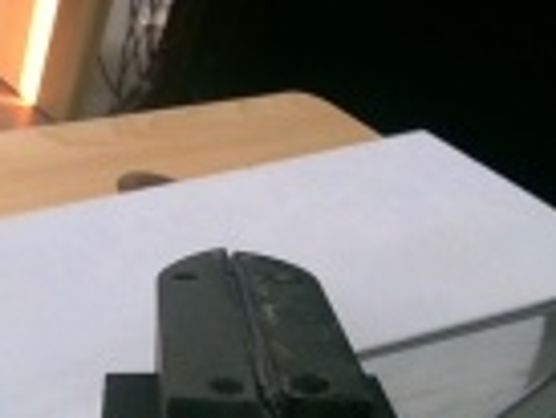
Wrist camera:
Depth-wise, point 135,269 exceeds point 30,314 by 5.5 centimetres.
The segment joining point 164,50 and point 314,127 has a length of 102.6 centimetres.
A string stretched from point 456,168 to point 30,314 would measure 36.9 centimetres.
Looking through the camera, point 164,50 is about 163.5 centimetres away.
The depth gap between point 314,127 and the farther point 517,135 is 65.5 centimetres.
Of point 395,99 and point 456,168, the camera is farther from point 395,99.
